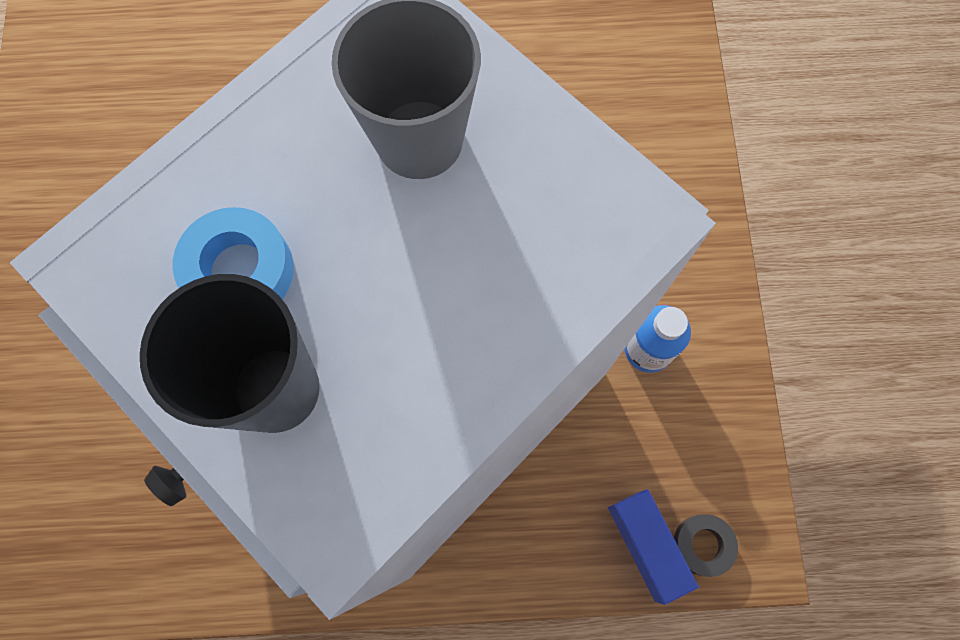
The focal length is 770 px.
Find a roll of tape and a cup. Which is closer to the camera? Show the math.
Roll of tape: pixel (722, 537), depth ≈ 77.2 cm
Cup: pixel (409, 81), depth ≈ 43.9 cm
Depths: 43.9 < 77.2
Closer to the camera: cup
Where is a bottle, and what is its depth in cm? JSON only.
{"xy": [659, 339], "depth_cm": 75.3}
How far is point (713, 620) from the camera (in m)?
1.366
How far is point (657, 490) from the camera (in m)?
0.803
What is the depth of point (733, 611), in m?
1.370
